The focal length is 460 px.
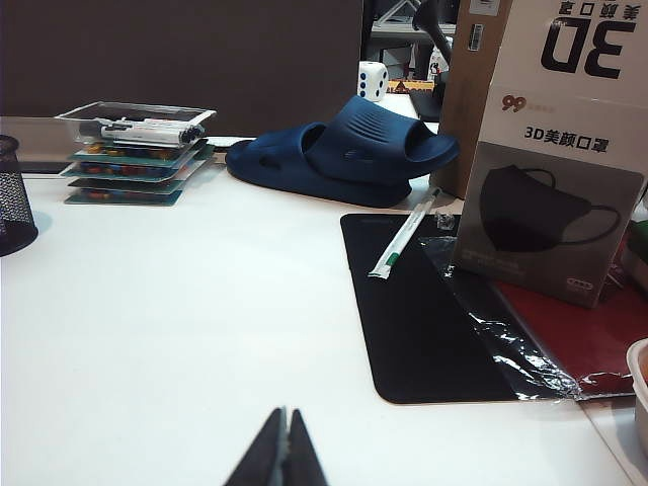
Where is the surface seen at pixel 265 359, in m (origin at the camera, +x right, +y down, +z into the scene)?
(-0.046, 0.085, 0.332)

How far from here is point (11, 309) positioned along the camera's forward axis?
14.61 inches

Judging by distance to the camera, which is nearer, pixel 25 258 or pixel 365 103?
pixel 25 258

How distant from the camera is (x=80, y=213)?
0.531 m

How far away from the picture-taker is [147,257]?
0.450 m

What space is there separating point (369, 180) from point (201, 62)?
0.335 meters

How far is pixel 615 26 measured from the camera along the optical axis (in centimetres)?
30.9

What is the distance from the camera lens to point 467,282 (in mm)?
420

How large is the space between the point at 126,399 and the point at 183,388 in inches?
1.39

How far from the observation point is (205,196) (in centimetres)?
58.8

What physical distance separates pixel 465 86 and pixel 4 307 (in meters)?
0.530

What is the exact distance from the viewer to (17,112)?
0.714m

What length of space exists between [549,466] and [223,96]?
25.45 inches

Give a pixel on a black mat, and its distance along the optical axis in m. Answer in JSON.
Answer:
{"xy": [425, 315], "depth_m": 0.381}

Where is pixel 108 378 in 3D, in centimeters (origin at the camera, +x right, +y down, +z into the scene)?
(-14.9, 9.2, 31.1)

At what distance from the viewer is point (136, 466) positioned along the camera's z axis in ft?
0.837

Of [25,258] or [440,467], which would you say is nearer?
[440,467]

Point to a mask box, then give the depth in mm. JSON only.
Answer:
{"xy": [552, 172], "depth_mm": 359}

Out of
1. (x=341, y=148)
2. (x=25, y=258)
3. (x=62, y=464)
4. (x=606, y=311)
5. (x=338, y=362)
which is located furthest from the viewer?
(x=341, y=148)
